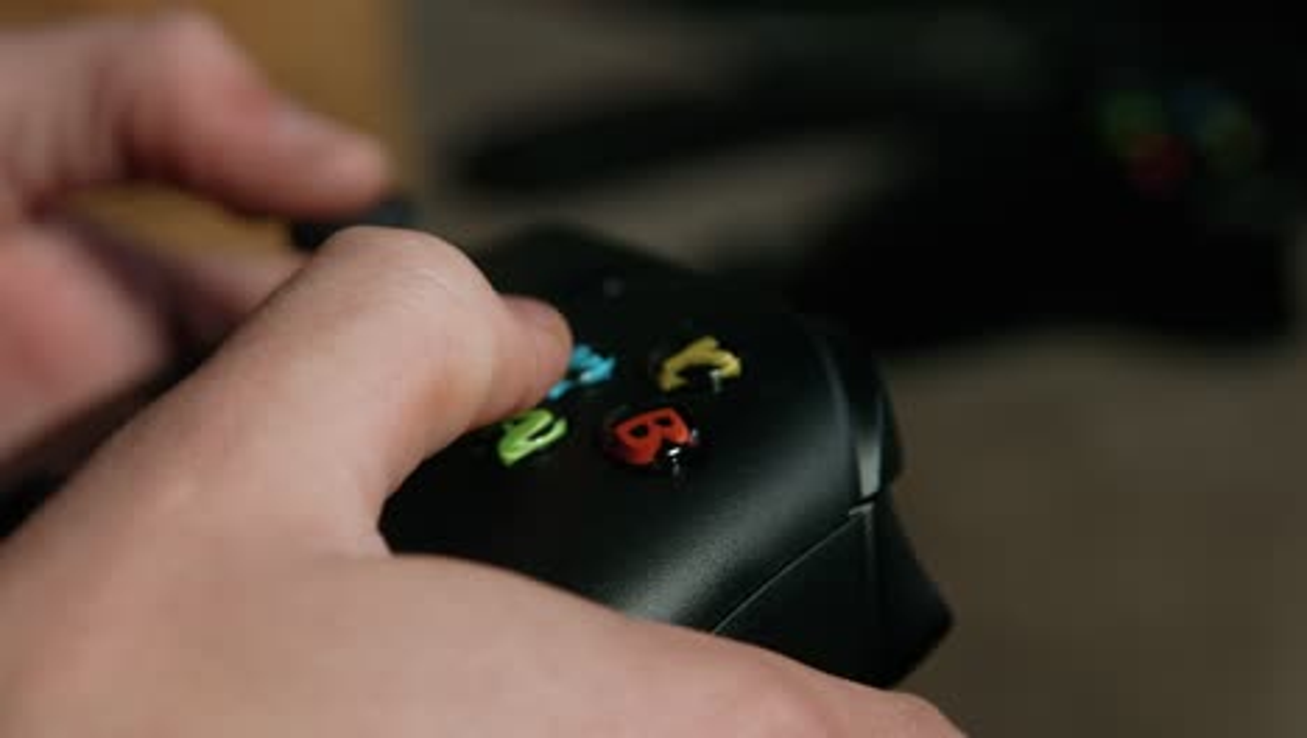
length of the controller face buttons at 652,437:
11 mm
